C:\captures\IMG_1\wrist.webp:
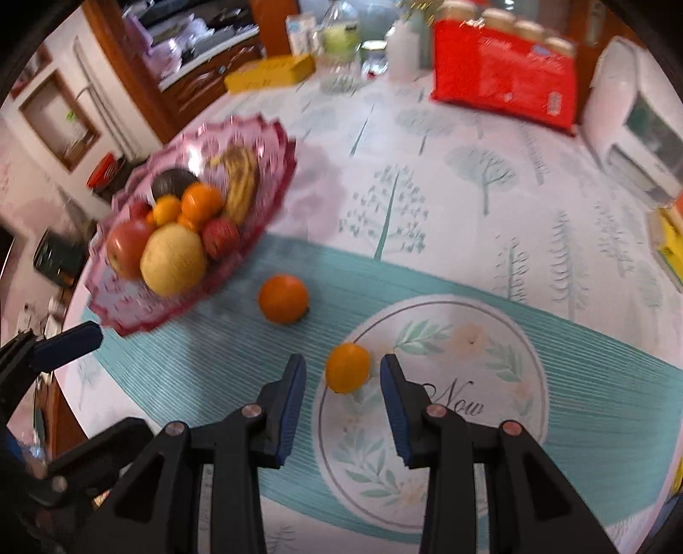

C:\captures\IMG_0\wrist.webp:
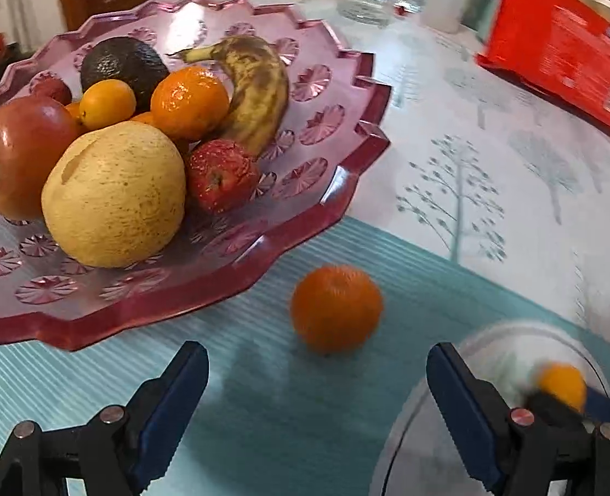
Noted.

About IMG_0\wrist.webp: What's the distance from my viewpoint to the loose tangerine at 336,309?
5.2 inches.
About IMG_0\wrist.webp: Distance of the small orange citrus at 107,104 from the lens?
Around 6.0 inches.
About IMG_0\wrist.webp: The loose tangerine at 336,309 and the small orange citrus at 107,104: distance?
That's roughly 6.4 inches.
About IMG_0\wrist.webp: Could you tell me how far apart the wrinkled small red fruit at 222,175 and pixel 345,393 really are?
Roughly 4.4 inches.
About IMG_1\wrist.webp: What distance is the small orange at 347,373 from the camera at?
I'd say 6.8 inches.
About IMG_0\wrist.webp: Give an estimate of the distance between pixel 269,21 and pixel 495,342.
I get 10.4 inches.
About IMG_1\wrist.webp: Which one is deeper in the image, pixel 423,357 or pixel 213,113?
Pixel 213,113, by depth.
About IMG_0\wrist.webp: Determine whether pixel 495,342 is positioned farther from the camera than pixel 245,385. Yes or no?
Yes.
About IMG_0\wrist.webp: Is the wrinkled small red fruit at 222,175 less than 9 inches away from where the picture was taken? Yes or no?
Yes.
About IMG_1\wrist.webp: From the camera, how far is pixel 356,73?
13.1 inches.
